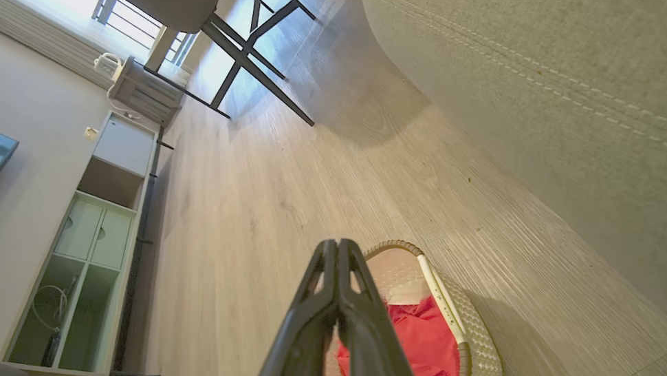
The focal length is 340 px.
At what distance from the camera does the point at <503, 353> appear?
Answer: Roughly 0.45 metres
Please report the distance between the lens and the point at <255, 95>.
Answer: Roughly 1.76 metres
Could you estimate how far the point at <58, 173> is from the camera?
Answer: Roughly 2.20 metres
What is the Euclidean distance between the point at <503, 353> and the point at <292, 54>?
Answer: Roughly 1.46 metres
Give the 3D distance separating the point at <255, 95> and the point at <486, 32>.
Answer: Roughly 1.64 metres
